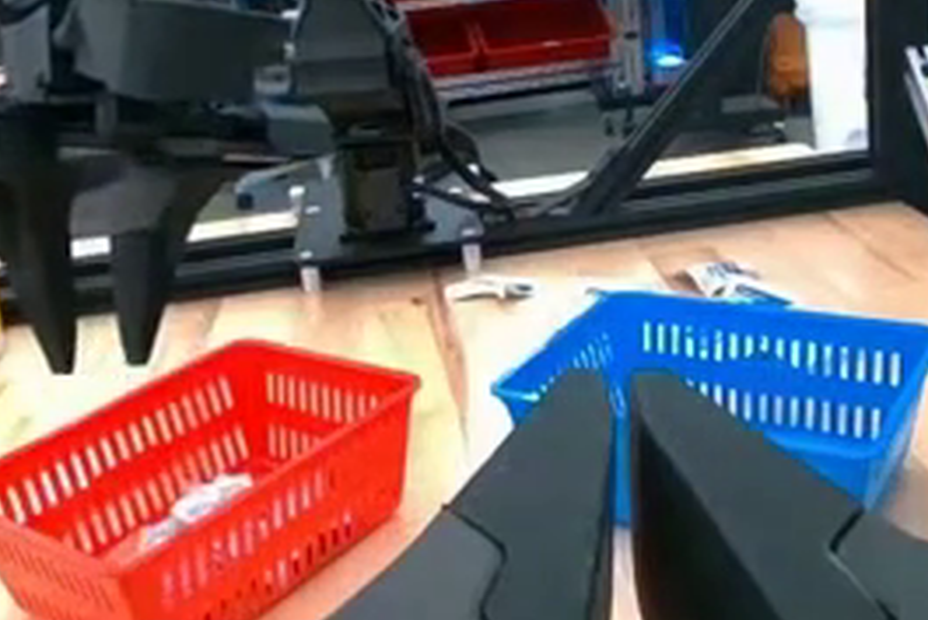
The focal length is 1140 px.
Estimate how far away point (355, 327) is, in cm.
68.4
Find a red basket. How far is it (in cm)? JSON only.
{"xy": [281, 415], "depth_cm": 50.8}
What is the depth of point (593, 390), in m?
0.099
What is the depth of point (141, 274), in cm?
40.8
